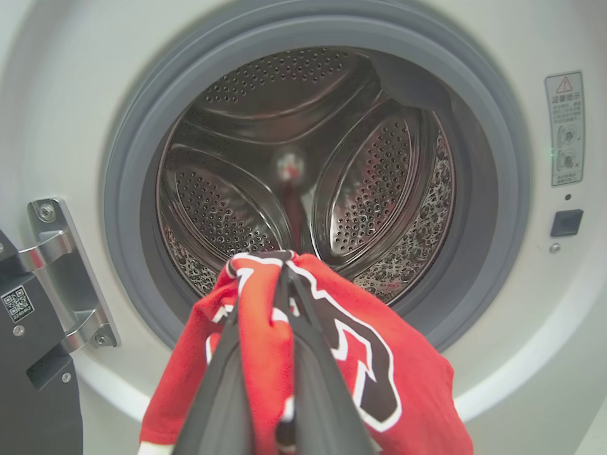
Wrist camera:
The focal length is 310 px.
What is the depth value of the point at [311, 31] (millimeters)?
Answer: It's 174 mm away.
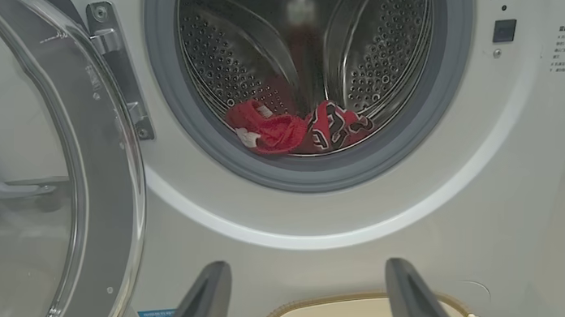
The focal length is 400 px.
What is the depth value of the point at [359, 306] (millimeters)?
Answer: It's 507 mm away.
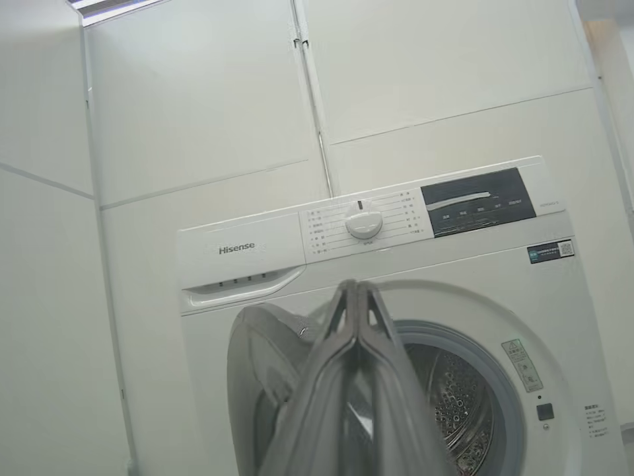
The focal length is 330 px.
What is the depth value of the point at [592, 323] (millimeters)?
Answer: It's 391 mm away.
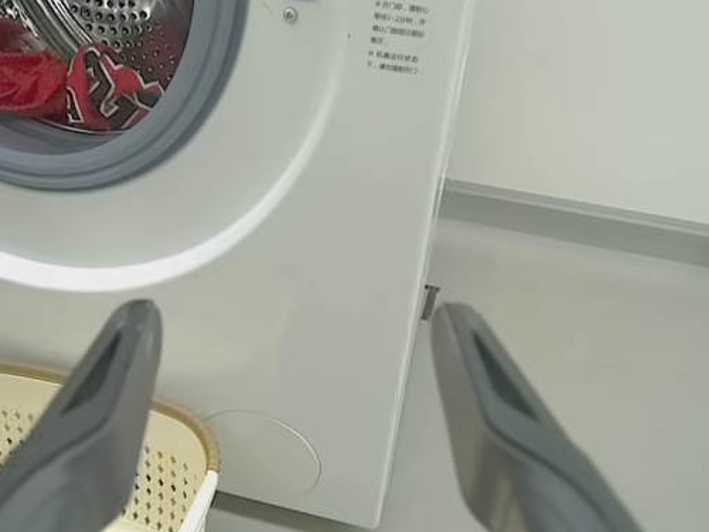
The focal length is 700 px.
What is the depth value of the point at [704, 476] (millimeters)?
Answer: It's 735 mm away.
